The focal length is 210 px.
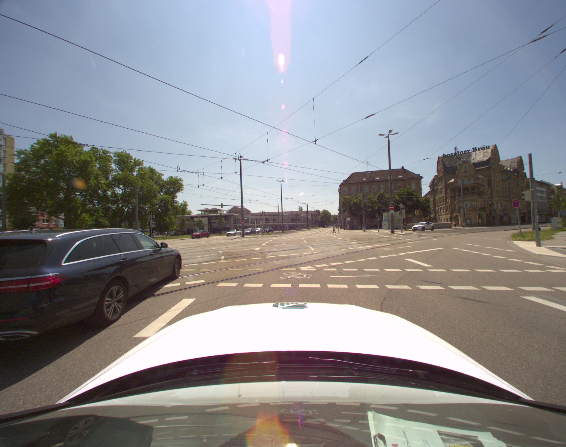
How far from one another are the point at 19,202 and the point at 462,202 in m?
99.9

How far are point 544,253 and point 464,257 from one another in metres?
3.85

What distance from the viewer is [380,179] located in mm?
69190

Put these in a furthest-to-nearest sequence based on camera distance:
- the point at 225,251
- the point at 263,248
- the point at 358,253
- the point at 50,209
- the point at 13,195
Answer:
1. the point at 50,209
2. the point at 13,195
3. the point at 263,248
4. the point at 225,251
5. the point at 358,253

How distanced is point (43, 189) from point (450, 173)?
372 feet

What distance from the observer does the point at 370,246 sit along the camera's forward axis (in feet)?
44.2

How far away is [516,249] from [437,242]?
4.33m

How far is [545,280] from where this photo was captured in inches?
210

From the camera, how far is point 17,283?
2142 mm

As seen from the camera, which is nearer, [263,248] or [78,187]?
[263,248]

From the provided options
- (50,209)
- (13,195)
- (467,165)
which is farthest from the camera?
(467,165)

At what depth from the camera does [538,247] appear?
11221 millimetres

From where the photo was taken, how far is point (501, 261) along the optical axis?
793 centimetres

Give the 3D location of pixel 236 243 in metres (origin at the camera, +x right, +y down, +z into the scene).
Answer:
(-5.17, 2.09, 21.50)

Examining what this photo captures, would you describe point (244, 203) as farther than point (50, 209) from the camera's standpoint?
No

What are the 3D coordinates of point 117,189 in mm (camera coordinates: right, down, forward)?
(-38498, -7252, 48026)

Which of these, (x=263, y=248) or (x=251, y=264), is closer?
(x=251, y=264)

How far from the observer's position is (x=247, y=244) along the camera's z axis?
64.3ft

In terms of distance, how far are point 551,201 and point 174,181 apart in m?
73.9

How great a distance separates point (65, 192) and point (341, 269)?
57.0 meters

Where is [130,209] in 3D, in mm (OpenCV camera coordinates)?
(-40255, -3155, 54333)

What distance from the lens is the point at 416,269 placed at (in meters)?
6.81

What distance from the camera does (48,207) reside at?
40.1 m
